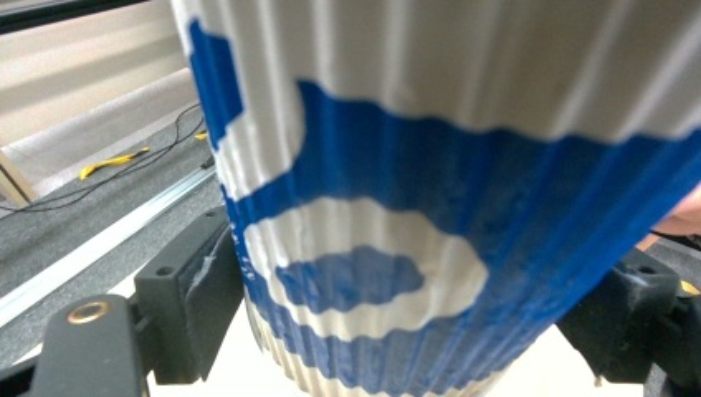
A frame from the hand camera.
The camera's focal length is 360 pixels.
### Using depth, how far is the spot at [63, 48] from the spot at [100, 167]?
1.6 feet

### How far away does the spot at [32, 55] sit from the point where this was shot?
4.1 feet

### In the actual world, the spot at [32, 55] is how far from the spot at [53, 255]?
2.3 feet

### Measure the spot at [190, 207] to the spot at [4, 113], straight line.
2.3 feet

